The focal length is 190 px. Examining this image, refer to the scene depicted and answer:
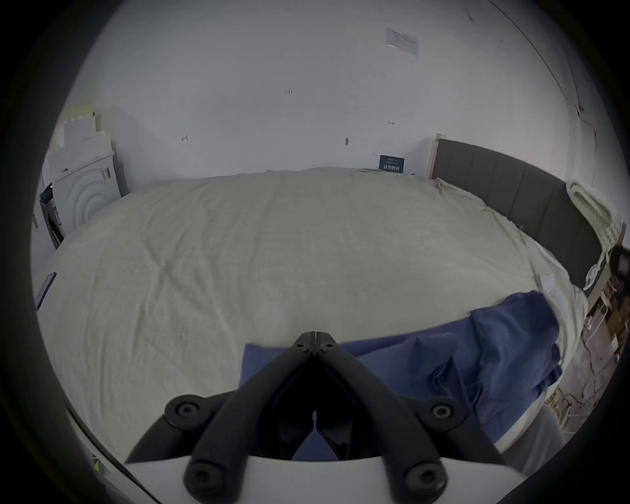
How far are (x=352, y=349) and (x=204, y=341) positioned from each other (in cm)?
16.5

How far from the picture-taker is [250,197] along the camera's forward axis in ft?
1.75

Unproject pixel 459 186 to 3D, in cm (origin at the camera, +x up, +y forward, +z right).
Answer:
(35.1, 75.8, 76.6)

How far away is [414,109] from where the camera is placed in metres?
0.83

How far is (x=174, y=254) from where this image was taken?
0.941ft

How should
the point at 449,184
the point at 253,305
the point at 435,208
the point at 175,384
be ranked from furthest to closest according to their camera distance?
the point at 449,184 > the point at 435,208 > the point at 253,305 > the point at 175,384

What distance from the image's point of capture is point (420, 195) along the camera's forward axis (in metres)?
0.64

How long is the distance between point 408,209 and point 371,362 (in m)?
0.47

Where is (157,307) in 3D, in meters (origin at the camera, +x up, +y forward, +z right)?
(-0.077, 0.194, -0.224)

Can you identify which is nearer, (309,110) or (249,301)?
(249,301)

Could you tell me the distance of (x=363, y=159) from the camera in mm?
1023

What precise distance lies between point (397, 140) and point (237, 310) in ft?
4.06

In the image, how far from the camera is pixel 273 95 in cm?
75.8

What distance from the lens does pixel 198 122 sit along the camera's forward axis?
2.522 ft

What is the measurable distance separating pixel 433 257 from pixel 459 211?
0.40 m

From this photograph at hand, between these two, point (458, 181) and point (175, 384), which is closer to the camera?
point (175, 384)

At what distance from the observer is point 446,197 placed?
65.0 centimetres

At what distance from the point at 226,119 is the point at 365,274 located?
1.10 m

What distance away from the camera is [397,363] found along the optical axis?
0.497ft

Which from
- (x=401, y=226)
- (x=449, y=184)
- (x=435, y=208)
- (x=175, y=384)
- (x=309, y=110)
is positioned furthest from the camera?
(x=309, y=110)

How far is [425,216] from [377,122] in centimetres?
78.7

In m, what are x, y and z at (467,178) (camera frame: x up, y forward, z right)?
(0.380, 0.691, 0.776)

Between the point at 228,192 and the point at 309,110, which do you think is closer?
the point at 228,192
